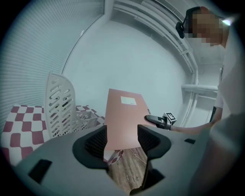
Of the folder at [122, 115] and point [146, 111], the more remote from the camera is point [146, 111].
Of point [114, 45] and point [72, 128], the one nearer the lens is point [72, 128].
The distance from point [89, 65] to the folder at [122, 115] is 95 cm.
